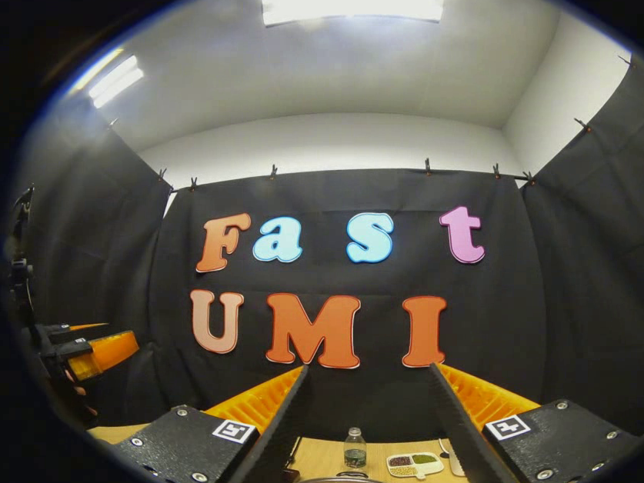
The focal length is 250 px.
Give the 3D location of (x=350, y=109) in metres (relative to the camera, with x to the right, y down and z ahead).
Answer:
(0.201, -1.386, 2.036)

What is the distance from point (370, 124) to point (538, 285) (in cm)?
191.1

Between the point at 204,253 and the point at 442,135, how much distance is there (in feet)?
6.569

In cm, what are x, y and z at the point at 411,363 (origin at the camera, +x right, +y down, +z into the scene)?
(26.5, 41.7, 65.2)

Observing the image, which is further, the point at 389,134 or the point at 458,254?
the point at 389,134

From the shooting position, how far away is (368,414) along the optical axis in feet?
2.015

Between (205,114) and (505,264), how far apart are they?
2584mm

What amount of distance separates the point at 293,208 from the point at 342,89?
1.560 m

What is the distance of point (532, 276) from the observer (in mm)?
669

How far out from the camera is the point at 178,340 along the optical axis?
868 millimetres

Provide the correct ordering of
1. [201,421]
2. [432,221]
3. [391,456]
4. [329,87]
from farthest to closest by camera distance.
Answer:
[329,87] → [432,221] → [391,456] → [201,421]

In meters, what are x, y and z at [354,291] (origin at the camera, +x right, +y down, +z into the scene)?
(0.103, 0.178, 0.793)

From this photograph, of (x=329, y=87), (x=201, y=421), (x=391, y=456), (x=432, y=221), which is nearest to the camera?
(x=201, y=421)

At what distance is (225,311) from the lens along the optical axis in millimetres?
894

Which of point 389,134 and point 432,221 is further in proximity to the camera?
point 389,134

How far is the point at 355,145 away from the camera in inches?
74.20

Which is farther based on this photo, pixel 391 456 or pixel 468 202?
pixel 468 202

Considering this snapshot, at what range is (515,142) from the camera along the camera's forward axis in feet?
5.188

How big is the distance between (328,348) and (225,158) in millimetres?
1867

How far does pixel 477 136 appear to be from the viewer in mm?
1766

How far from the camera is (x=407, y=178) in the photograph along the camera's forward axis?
3.065ft

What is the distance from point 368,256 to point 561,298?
735mm

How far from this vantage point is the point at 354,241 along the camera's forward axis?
86.4 centimetres
